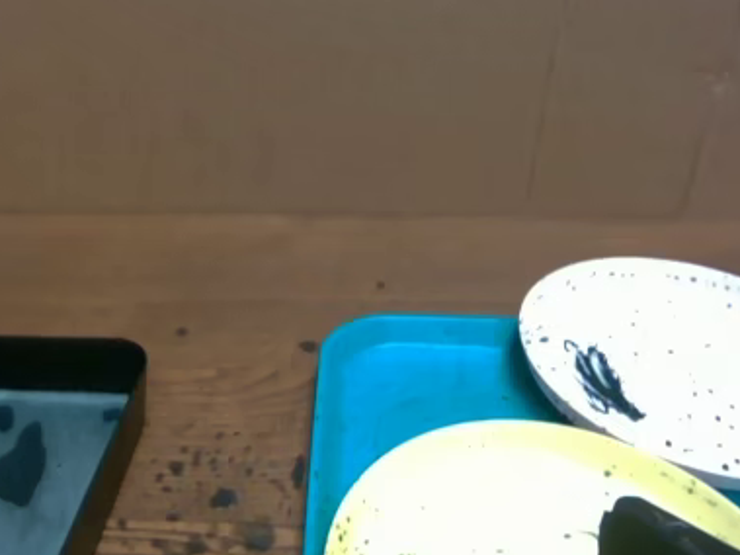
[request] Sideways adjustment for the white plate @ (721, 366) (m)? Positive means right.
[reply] 0.25
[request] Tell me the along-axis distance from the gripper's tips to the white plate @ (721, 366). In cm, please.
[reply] 24
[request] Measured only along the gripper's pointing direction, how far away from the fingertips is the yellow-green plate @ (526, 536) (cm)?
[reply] 13
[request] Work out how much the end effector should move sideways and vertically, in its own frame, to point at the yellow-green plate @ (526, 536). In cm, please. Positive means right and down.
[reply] [10, 14]
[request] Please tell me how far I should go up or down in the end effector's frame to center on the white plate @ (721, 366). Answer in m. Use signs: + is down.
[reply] 0.12
